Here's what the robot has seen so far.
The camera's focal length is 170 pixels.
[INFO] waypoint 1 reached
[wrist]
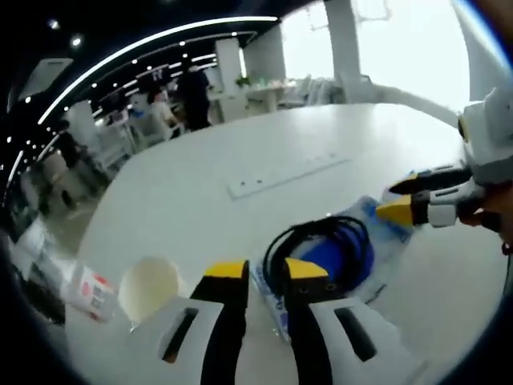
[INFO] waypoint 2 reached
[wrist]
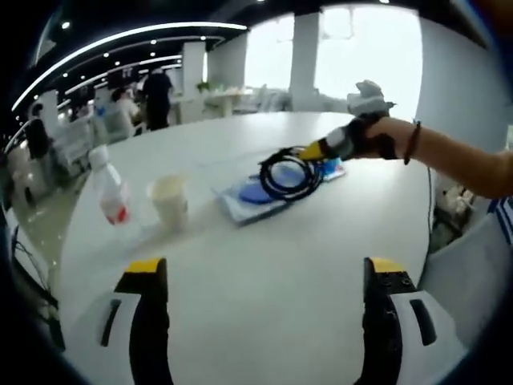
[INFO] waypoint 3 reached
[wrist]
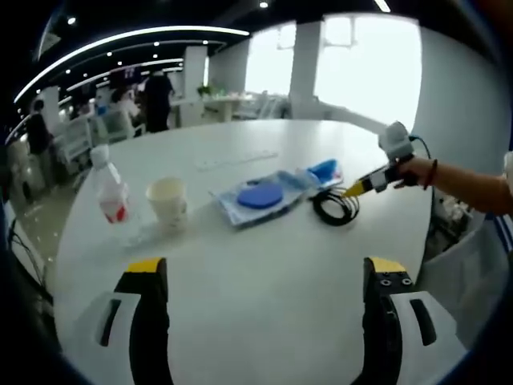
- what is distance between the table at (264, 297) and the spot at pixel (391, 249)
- 276 mm
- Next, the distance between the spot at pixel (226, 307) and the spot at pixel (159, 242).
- 159 mm
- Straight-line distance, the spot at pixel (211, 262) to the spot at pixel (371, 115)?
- 2553 mm
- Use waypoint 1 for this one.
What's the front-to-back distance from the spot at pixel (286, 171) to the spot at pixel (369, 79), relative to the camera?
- 744 mm
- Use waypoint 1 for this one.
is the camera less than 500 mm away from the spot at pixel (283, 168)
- yes
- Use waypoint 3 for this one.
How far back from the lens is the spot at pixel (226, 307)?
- 176 mm
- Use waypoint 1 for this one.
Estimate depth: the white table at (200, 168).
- 423 mm
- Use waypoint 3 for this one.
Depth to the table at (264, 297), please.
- 193 mm
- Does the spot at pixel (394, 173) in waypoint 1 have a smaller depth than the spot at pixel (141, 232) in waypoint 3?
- no
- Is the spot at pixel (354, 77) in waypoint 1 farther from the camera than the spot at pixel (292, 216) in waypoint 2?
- yes
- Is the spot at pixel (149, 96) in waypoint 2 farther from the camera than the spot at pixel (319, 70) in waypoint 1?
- no
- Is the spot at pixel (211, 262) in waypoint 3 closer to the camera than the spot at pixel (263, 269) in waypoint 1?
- no
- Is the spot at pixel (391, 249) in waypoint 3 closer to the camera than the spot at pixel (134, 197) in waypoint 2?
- yes
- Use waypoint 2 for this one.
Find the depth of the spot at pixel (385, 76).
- 1448 mm
